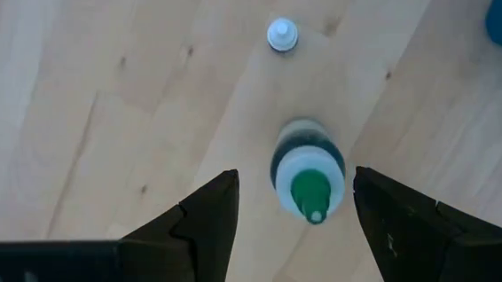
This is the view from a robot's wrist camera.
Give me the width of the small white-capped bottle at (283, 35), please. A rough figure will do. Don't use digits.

two centimetres

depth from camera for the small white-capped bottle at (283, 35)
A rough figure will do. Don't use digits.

seventeen centimetres

